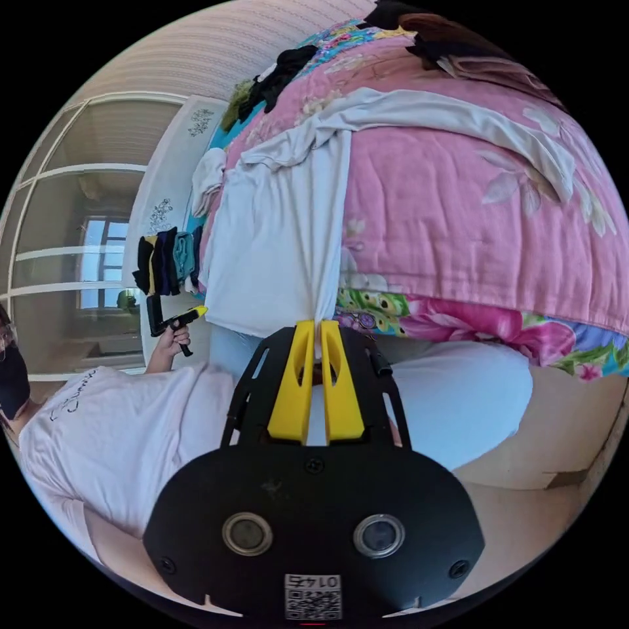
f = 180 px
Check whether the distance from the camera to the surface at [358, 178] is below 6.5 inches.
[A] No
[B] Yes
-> A
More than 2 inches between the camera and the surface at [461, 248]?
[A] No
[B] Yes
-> B
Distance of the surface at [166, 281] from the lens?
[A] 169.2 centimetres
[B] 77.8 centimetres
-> B
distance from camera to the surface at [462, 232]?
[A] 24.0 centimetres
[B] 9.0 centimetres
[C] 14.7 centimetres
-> C
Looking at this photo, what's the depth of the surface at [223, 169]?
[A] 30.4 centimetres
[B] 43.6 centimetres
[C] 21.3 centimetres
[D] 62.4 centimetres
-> D
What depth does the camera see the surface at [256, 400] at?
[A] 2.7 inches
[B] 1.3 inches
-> A
